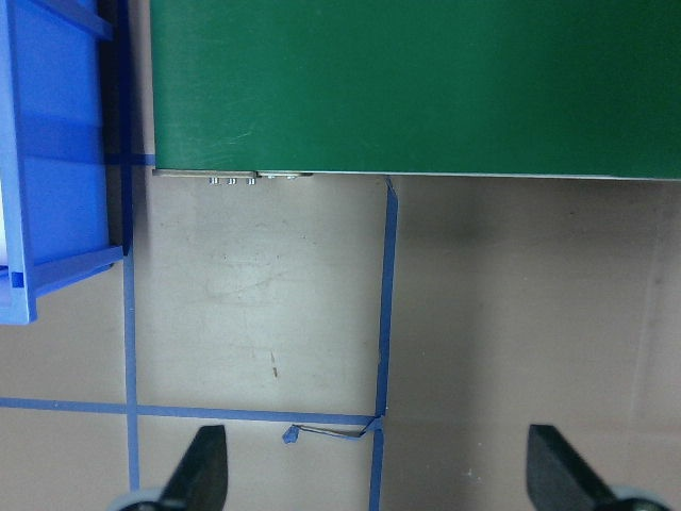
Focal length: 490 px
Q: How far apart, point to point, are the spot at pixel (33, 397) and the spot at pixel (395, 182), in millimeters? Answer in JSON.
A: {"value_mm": 404}
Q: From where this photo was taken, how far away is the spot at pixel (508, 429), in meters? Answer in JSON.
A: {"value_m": 0.473}
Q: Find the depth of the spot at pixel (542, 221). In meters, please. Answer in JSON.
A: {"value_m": 0.443}
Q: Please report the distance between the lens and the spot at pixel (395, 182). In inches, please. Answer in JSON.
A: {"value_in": 17.3}
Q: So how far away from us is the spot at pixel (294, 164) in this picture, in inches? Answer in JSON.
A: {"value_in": 14.5}
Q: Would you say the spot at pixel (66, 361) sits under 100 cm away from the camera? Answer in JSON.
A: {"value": true}
